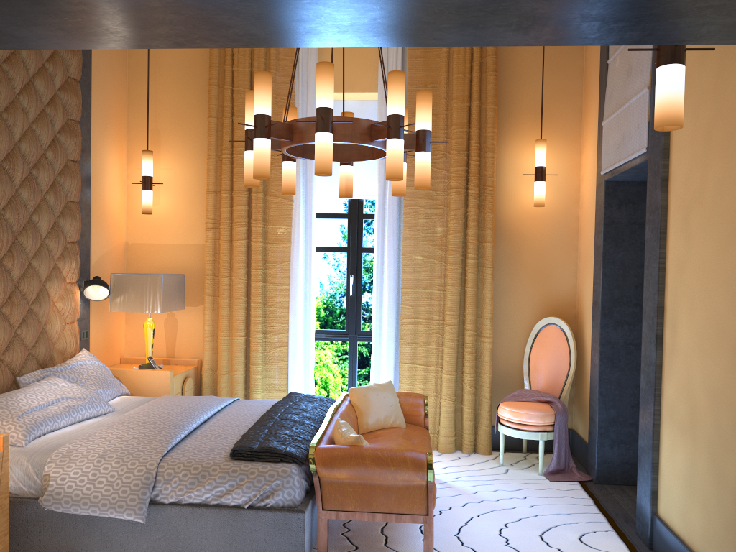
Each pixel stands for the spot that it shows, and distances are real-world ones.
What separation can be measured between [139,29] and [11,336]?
293 cm

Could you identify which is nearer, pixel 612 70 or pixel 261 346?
pixel 612 70

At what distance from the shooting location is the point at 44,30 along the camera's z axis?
168cm

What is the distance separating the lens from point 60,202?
14.4 feet

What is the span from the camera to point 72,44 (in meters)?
1.78

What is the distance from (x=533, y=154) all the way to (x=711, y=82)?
2382mm

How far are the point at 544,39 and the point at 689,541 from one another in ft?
8.45

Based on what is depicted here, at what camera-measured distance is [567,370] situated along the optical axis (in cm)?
504

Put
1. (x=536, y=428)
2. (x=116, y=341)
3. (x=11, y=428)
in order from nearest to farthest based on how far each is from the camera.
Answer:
1. (x=11, y=428)
2. (x=536, y=428)
3. (x=116, y=341)

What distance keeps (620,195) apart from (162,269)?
3.79m

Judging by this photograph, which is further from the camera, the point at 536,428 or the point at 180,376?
the point at 180,376

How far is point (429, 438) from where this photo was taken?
4.35 m

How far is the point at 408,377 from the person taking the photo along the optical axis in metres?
5.31

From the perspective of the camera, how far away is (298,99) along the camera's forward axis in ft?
17.5

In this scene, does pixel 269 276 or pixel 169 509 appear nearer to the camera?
pixel 169 509

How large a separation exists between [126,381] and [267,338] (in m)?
1.16

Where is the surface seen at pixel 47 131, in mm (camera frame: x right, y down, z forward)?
(-2131, -1046, 4232)

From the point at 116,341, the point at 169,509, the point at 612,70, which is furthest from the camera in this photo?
the point at 116,341

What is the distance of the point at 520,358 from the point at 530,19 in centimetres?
412

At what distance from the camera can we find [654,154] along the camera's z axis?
11.6 feet

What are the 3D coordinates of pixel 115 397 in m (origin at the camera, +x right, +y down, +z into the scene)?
(-1.79, 0.76, 4.52)

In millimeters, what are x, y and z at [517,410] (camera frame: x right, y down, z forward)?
(1107, 901, 4730)

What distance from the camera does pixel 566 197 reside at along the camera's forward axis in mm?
5306
